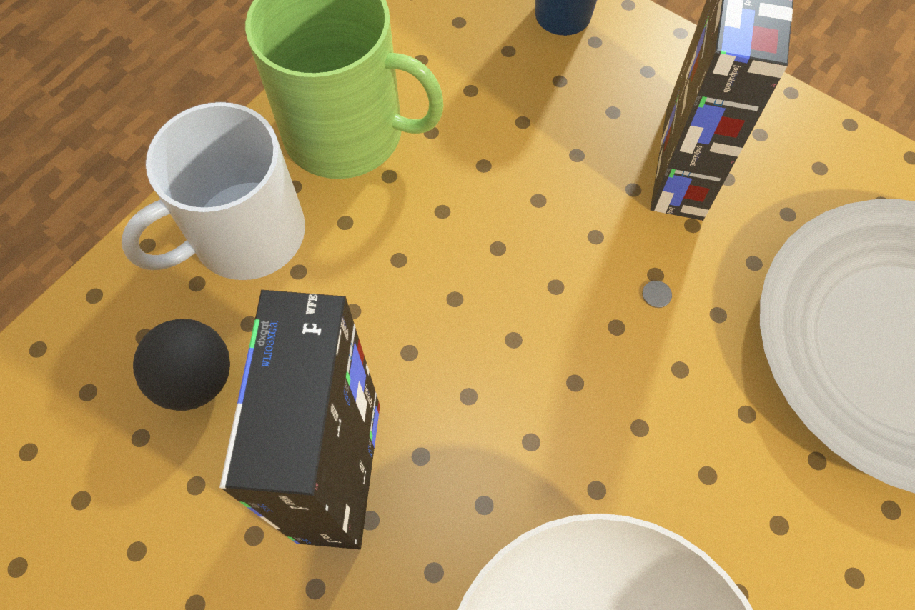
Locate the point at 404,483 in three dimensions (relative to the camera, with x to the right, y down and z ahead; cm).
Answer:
(-3.2, 11.0, 49.0)

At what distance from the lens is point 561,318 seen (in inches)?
21.04

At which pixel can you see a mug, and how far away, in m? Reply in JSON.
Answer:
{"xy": [344, 101], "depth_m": 0.505}

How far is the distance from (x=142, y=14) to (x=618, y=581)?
5.056 feet

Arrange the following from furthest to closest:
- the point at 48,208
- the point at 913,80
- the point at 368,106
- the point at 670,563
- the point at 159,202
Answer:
the point at 913,80, the point at 48,208, the point at 368,106, the point at 159,202, the point at 670,563

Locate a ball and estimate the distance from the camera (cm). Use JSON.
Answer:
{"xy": [181, 364], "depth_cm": 46.5}

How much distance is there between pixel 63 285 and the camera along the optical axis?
1.793ft

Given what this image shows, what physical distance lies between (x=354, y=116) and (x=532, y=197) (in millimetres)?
140

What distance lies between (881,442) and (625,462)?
0.16m

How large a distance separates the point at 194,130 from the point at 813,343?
16.70 inches

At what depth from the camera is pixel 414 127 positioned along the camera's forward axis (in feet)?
1.84

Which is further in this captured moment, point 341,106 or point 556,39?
point 556,39

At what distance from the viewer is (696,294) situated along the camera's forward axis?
21.31 inches

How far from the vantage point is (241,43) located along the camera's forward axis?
1.56 m

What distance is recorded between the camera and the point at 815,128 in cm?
59.8

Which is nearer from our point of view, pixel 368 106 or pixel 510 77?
pixel 368 106

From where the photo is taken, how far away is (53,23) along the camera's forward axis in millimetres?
1587

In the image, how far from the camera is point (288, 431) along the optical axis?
1.089ft

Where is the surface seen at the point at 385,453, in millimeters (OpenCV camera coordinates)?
(-45, 93, 497)
